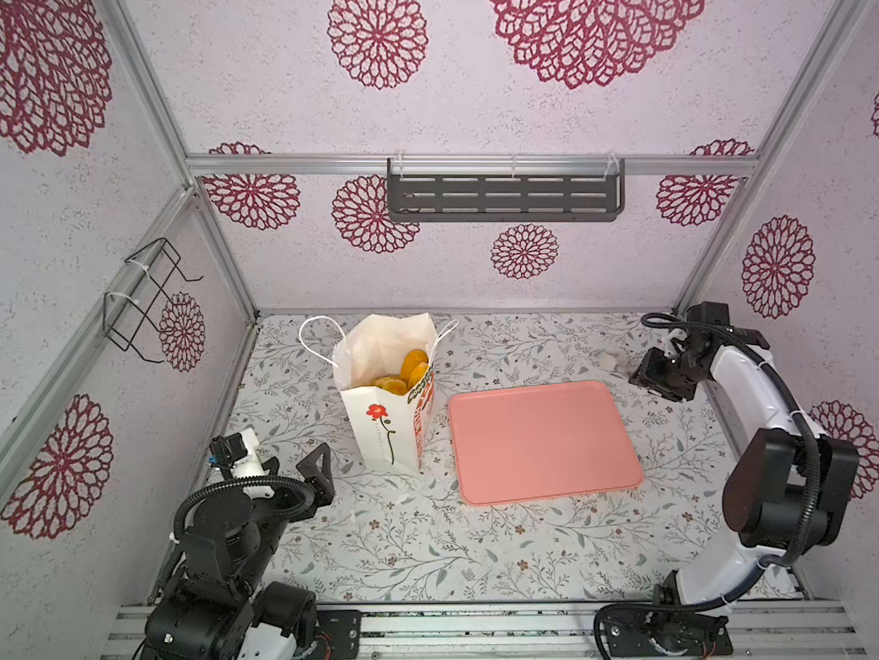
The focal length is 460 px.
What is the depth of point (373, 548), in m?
0.851
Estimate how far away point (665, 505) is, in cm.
90.9
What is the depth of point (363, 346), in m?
0.886
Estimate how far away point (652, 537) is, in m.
0.864
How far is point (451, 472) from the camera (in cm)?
94.6
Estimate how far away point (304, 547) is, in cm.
85.6
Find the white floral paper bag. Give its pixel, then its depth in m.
(389, 429), 0.836 m
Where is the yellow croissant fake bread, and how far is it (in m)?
(414, 357), 0.953 m
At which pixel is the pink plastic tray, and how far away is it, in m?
(528, 433), 0.996 m
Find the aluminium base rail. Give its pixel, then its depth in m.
(559, 635), 0.772 m
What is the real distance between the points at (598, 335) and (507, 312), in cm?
24.8
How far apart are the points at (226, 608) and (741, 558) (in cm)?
58.1
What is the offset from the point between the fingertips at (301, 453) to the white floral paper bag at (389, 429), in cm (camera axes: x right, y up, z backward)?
11.1, 1.0, -16.1
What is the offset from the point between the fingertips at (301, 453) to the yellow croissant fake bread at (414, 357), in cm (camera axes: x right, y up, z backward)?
14.8, 14.1, -27.7
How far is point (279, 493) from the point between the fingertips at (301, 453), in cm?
10.6
